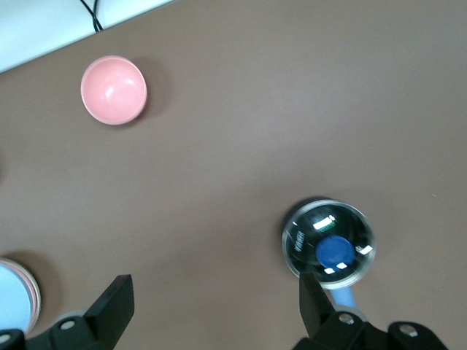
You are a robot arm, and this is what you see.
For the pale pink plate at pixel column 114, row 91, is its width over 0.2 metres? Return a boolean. false
